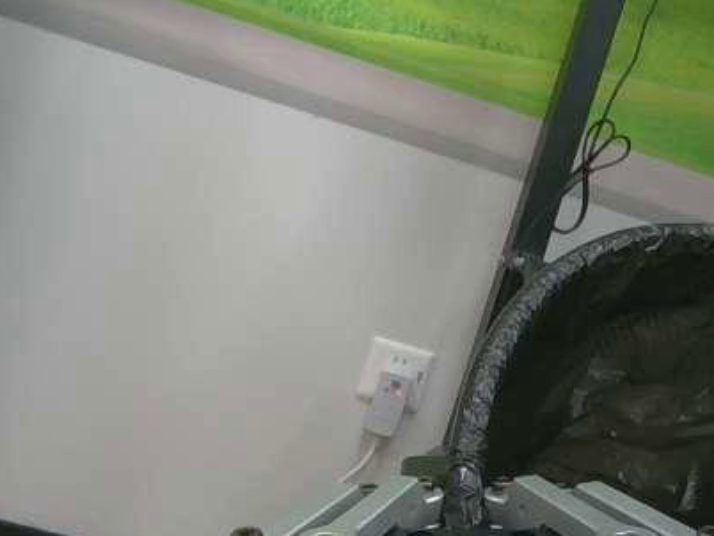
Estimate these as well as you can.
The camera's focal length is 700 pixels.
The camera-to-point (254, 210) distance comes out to 37 in.
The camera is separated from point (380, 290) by 37 in.
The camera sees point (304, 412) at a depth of 37 in.
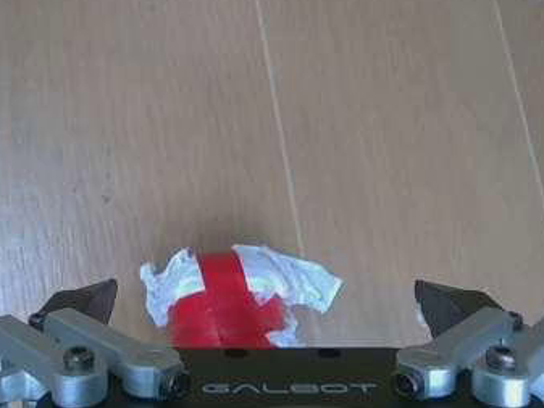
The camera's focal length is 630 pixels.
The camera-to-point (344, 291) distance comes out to 13 in.
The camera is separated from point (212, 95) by 12 in.
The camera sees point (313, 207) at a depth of 13 in.
